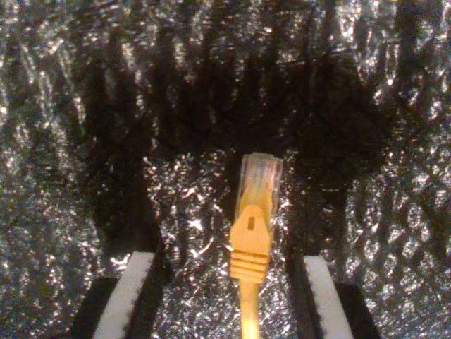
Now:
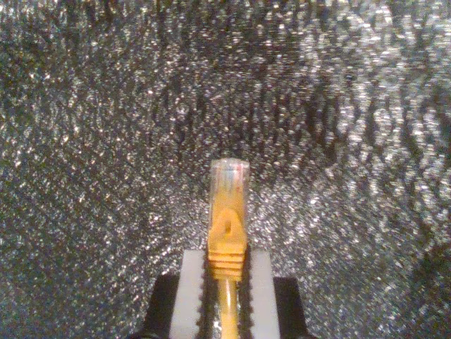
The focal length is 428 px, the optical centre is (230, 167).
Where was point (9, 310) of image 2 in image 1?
out of view
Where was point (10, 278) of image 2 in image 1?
out of view
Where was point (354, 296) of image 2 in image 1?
out of view
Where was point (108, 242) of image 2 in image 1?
out of view
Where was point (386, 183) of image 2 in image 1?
out of view
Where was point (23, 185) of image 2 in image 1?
out of view
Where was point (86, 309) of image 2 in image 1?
out of view
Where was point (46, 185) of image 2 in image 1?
out of view
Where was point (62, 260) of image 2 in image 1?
out of view
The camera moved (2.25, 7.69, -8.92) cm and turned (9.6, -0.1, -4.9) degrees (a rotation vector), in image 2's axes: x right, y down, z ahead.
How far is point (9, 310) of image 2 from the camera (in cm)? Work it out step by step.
In image 1: out of view, so can't triangulate
Estimated depth ≈ 25.1 cm
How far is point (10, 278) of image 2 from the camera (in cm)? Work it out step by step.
In image 1: out of view, so can't triangulate
Estimated depth ≈ 24.6 cm
